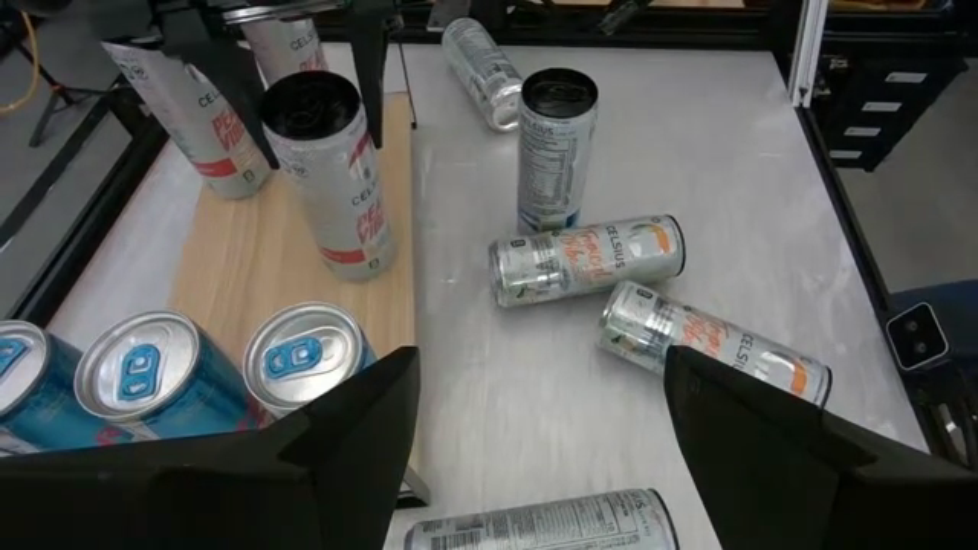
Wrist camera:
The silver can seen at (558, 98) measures 5.2 centimetres across.
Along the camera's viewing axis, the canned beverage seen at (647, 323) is 35.2 centimetres out.
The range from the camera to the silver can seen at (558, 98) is 34.1 centimetres.
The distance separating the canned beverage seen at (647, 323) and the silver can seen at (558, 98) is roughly 16.9 centimetres.
